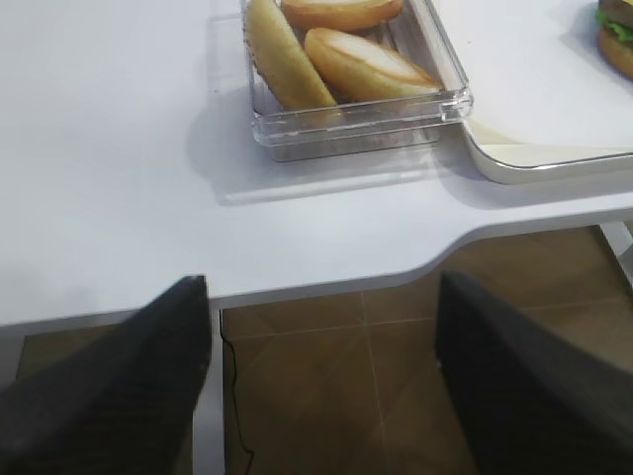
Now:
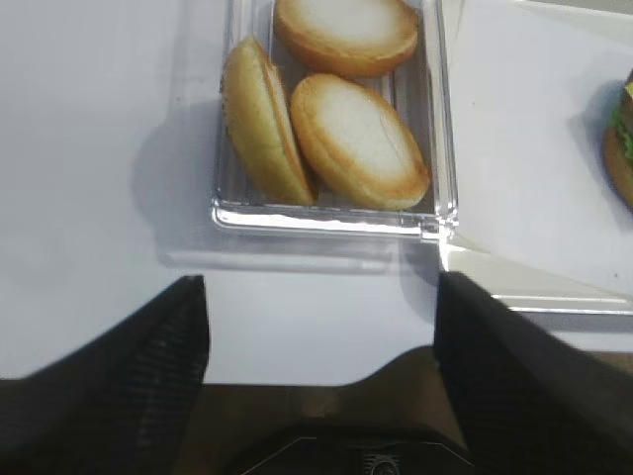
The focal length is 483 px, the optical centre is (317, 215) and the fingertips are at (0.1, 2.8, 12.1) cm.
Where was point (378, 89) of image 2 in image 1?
[378, 40]
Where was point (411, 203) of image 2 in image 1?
[426, 90]
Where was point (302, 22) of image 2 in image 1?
[302, 2]
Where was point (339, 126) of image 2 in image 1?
[347, 47]
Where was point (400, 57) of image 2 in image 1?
[389, 5]
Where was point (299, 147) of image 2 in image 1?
[315, 66]
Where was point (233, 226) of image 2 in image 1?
[278, 143]
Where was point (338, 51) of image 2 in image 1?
[335, 8]
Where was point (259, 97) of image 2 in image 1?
[273, 13]
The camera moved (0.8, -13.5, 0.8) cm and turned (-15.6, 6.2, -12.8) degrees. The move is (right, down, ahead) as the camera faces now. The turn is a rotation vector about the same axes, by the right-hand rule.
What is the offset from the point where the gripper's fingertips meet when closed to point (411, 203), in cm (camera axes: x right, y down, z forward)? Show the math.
In image 1: (426, 90)
Lens distortion: small
Without the rotation = (426, 90) rotated by (15.6, -6.2, 12.8) degrees = (423, -34)
Parallax in y = -34 − 203 = -237 px
Pixels from centre = -34 − 215 = -249 px
Depth = (focal length × move down − pixels from centre × move ahead) ÷ parallax = (483 × (-13.5) − (-249) × 0.8) ÷ (-237) = (-6520.5 − (-199.2)) ÷ (-237) = -6321.3 ÷ (-237) = 26.7 cm
Right of the camera = (x − centre x) × depth ÷ focal length = (411 − 317) × 26.7 ÷ 483 = 5.2 cm
Down from the camera = (y − centre y) × depth ÷ focal length = (203 − 215) × 26.7 ÷ 483 = -0.7 cm
Offset = (right, down, depth) − fingertips = (5.2, -0.7, 26.7) − (0.1, 2.8, 12.1) = (5.1, -3.5, 14.6) cm
Between the fingers? no
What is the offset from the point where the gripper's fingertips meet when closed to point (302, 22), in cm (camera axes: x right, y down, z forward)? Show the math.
In image 1: (302, 2)
Lens distortion: small
Without the rotation = (302, 2) rotated by (15.6, -6.2, 12.8) degrees = (315, -186)
Parallax in y = -186 − 22 = -208 px
Pixels from centre = -186 − 215 = -401 px
Depth = (focal length × move down − pixels from centre × move ahead) ÷ parallax = (483 × (-13.5) − (-401) × 0.8) ÷ (-208) = (-6520.5 − (-320.8)) ÷ (-208) = -6199.7 ÷ (-208) = 29.8 cm
Right of the camera = (x − centre x) × depth ÷ focal length = (302 − 317) × 29.8 ÷ 483 = -0.9 cm
Down from the camera = (y − centre y) × depth ÷ focal length = (22 − 215) × 29.8 ÷ 483 = -11.9 cm
Offset = (right, down, depth) − fingertips = (-0.9, -11.9, 29.8) − (0.1, 2.8, 12.1) = (-1.0, -14.7, 17.7) cm
Between the fingers? no
